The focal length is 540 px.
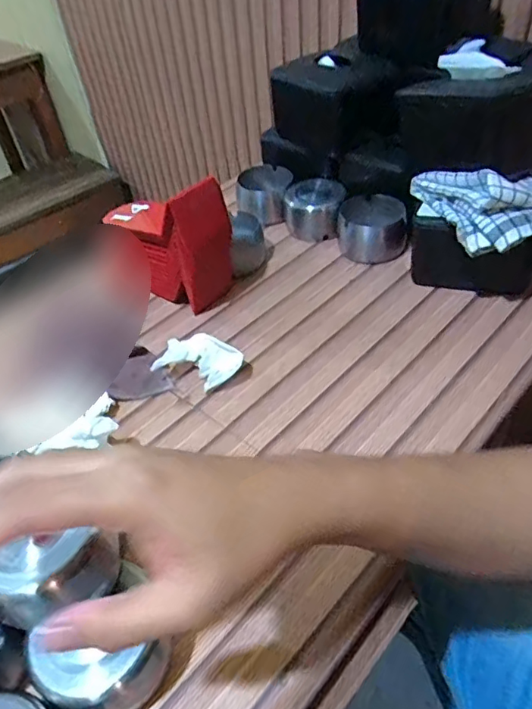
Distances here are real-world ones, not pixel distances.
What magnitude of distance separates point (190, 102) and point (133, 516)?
125.9 cm

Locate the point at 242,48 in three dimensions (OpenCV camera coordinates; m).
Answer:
(-0.045, -0.594, 1.040)

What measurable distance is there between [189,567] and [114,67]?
1507 mm

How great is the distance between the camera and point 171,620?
0.22m

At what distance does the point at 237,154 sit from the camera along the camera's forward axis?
1.25 meters

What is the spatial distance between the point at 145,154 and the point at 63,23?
387mm

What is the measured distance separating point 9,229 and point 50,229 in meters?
0.10

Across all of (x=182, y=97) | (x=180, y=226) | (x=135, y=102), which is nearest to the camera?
(x=180, y=226)

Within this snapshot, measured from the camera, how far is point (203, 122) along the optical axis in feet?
4.22

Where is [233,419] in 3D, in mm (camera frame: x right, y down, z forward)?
(-30, 60, 492)

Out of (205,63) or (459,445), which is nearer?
(459,445)

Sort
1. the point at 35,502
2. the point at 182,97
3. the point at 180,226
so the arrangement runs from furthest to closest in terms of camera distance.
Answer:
the point at 182,97, the point at 180,226, the point at 35,502

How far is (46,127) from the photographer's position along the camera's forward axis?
1.75 meters

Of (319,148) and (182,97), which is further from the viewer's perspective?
(182,97)

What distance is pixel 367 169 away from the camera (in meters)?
0.69

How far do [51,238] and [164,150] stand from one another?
38.9 centimetres

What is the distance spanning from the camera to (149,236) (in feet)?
1.86

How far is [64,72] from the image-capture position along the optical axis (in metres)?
1.60

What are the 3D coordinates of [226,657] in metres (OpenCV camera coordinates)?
(-0.025, 0.195, 0.345)

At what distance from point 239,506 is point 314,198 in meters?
0.53

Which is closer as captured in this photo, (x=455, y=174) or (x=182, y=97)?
(x=455, y=174)

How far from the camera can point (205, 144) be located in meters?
1.33

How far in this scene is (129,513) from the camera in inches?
8.51
